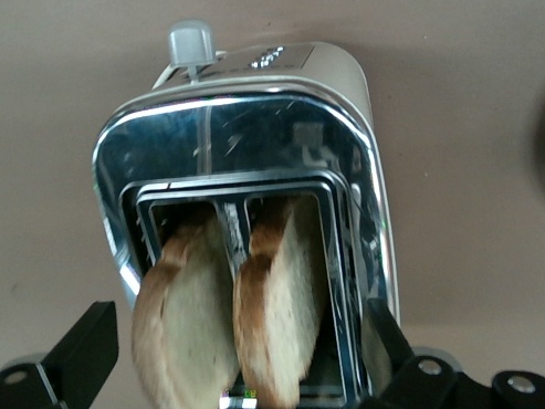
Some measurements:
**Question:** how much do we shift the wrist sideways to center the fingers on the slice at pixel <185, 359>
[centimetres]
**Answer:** 3.2 to the left

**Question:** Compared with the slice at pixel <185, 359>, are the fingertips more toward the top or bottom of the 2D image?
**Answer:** top

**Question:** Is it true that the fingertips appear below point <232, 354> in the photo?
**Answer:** no

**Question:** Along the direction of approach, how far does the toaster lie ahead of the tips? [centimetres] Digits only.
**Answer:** 4.1

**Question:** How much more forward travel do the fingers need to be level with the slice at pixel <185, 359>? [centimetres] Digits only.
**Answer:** 4.8

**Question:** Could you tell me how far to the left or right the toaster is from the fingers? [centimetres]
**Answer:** 0.6 to the left

